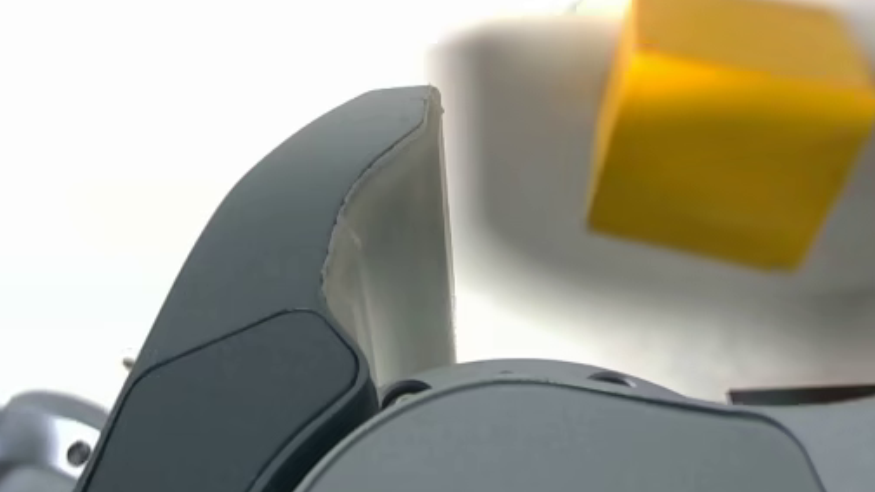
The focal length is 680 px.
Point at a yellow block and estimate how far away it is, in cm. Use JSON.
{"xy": [733, 126], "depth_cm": 11.6}
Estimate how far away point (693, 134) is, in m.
0.118
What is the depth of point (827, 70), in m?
0.114
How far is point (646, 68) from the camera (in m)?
0.114
